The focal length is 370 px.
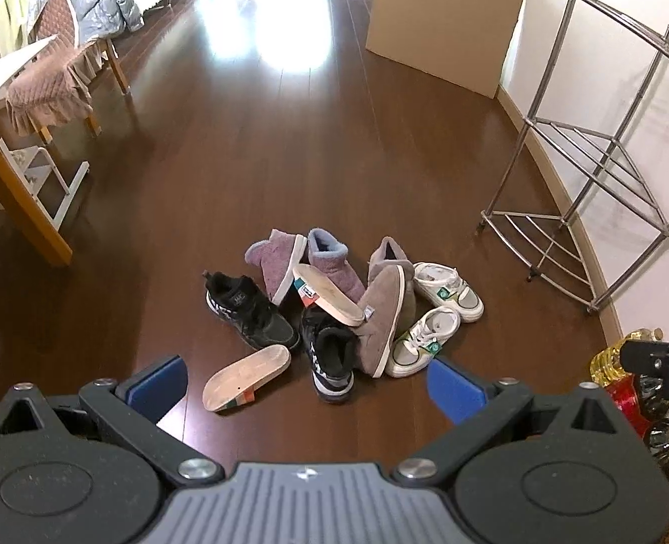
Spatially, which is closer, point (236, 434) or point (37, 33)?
point (236, 434)

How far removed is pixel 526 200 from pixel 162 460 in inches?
58.26

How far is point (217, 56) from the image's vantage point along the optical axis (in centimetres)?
177.8

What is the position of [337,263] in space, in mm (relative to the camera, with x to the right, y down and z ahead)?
(8, -21, 958)

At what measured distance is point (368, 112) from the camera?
1.508 metres

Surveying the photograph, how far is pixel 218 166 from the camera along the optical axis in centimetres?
128.4

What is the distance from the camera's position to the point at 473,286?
1.081 meters

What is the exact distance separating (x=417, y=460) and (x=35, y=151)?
4.362ft

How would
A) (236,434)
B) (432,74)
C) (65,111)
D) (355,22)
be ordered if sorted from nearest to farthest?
(236,434)
(65,111)
(432,74)
(355,22)

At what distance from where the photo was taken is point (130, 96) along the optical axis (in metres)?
1.559

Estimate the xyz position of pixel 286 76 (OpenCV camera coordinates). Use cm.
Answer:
(-22.5, -96.1, 164.7)

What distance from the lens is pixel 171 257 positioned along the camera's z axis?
1069 millimetres

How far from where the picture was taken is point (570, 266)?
112.4 cm

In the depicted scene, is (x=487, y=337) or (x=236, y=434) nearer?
(x=236, y=434)

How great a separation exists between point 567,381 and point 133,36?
317.9 cm

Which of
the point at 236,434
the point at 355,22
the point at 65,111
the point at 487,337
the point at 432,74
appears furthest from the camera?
the point at 355,22

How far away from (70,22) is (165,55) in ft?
2.415

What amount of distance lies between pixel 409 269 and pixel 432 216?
325 mm

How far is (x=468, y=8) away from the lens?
135.1 centimetres

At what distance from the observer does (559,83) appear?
1.128 m

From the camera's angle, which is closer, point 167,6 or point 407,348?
point 407,348

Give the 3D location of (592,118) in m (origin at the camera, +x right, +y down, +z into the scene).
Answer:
(0.903, -0.525, 0.981)
